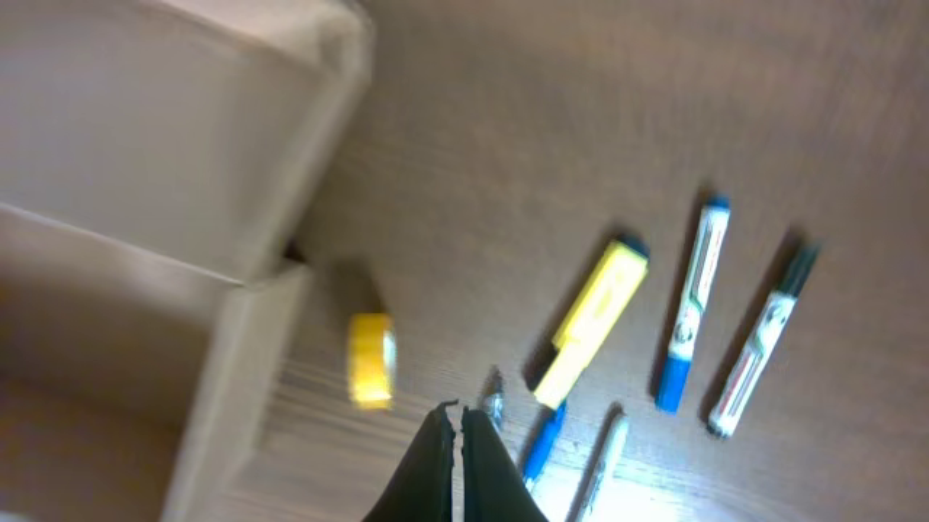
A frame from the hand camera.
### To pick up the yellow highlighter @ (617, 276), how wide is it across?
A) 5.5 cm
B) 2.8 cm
B)

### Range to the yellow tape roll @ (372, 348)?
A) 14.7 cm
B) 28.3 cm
B)

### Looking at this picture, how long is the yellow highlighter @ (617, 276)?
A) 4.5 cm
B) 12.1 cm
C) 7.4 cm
B)

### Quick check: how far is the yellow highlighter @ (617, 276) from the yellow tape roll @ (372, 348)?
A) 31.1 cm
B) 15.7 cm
B)

